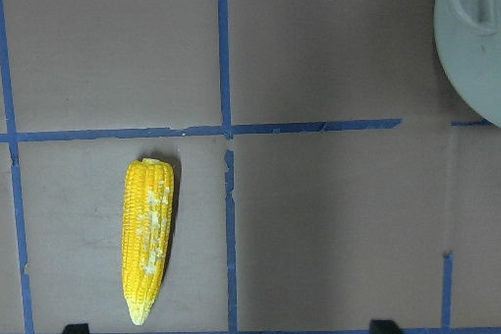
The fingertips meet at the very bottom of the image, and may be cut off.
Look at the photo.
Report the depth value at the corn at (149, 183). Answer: Somewhere near 45.9cm.
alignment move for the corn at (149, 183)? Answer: I'd say 5.6cm left and 1.0cm up.
